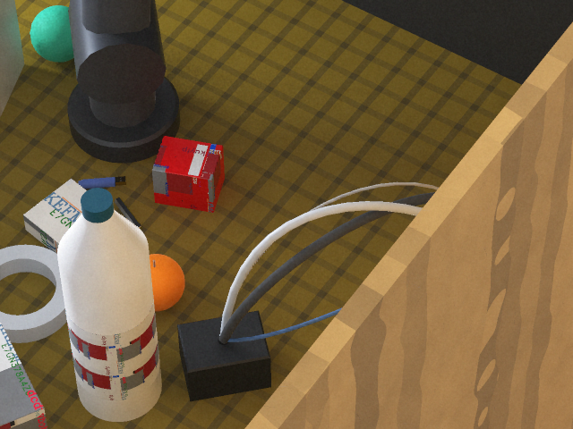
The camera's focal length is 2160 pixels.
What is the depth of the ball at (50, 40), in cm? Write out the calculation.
Real span ≈ 6.3 cm
Edge pixels: (47, 7), (53, 61)
Span in pixels = sqrt((53 - 47)^2 + (61 - 7)^2) = 54 px
Distance from the camera = focal length * real span / span in pixels = 2160 * 6.3 / 54 = 252.0 cm
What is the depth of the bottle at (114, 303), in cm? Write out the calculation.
Real span ≈ 8.7 cm
Edge pixels: (65, 309), (153, 300)
Span in pixels = sqrt((153 - 65)^2 + (309 - 300)^2) = 88 px
Distance from the camera = focal length * real span / span in pixels = 2160 * 8.7 / 88 = 213.5 cm
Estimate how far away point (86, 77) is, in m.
2.34
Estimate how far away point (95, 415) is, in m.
2.24
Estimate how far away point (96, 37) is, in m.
2.33
